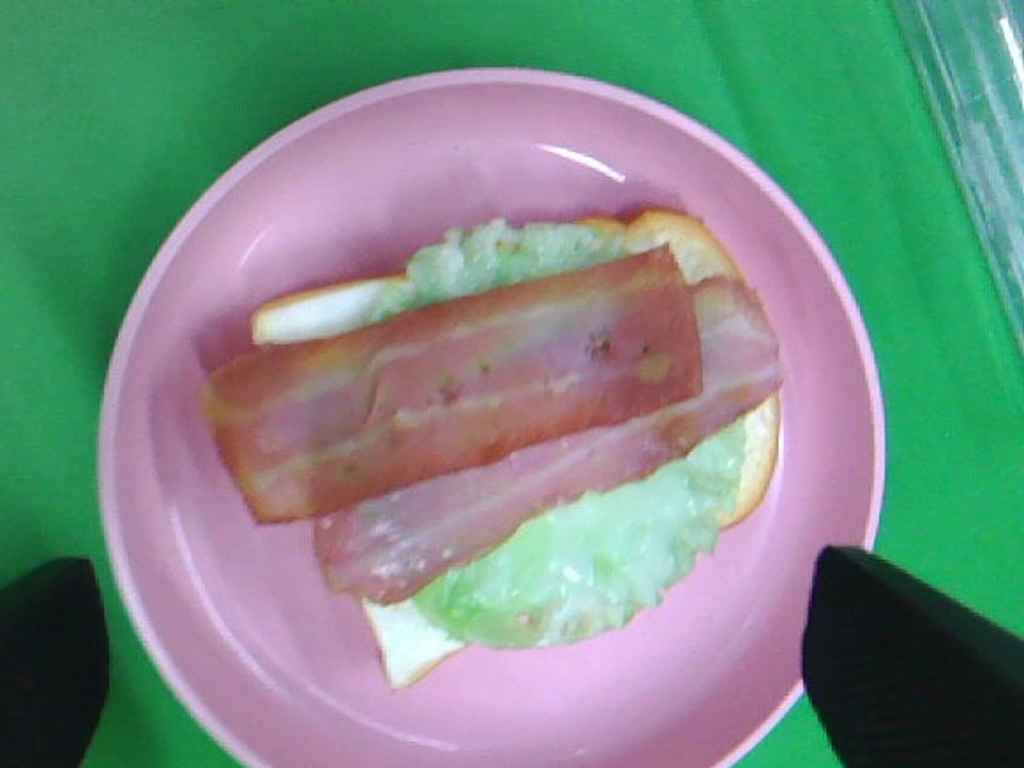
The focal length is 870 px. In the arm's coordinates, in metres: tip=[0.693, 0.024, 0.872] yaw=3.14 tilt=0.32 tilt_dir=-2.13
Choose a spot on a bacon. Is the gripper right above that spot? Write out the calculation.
Bacon: pixel (477, 399)
Going straight down, the gripper lands at: (375, 469)
Error right in the image ~ 0.026 m
Error up in the image ~ 0.018 m
Image right, in the arm's axes = (cos(yaw), sin(yaw)) = (cos(3.14), sin(3.14)) = (-1.000, 0.002)
Image up, in the arm's axes = (-sin(yaw), cos(yaw)) = (-0.002, -1.000)
Move = error right * image right + error up * image up = 0.026 * (-1.000, 0.002) + 0.018 * (-0.002, -1.000) = (-0.026, -0.018) m
New position = tip + move = (0.693, 0.024) + (-0.026, -0.018) = (0.667, 0.006) m
Length of the move = sqrt((-0.026)**2 + (-0.018)**2) = 0.032 m
Lined up (within 0.02 m)? 0.032 >= 0.02, so no
